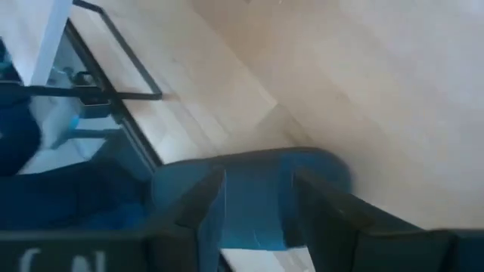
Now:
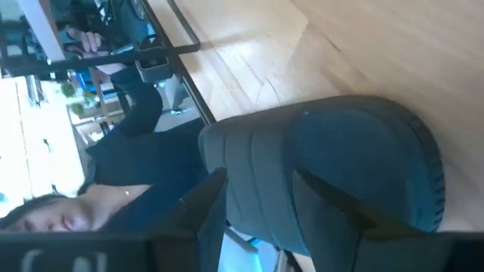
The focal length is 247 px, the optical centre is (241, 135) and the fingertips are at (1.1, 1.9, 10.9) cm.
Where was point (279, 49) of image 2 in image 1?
[250, 115]
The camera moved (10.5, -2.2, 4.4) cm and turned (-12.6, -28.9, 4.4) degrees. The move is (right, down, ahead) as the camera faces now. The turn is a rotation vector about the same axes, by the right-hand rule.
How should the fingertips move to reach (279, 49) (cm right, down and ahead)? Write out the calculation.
In image 1: (250, 115)
Lens distortion: small
Corrected for the turn = (250, 115) rotated by (12.6, 28.9, -4.4) degrees = (389, 42)
Shift in x = 389 - 279 = 110 px
Pixels from centre = 389 - 241 = 148 px
Depth = (focal length · move right - pixels from centre · move ahead) / shift = (247 · 10.5 - 148 · 4.4) / 110 = (2593.5 - 651.2) / 110 = 1942.3 / 110 = 17.7 cm
Right of the camera = (x - centre x) · depth / focal length = (279 - 241) · 17.7 / 247 = 2.7 cm
Down from the camera = (y - centre y) · depth / focal length = (49 - 135) · 17.7 / 247 = -6.2 cm
From the fingertips = (right, down, depth) - fingertips = (2.7, -6.2, 17.7) - (1.1, 1.9, 10.9) = (1.6, -8.1, 6.8) cm
Between the fingers? no
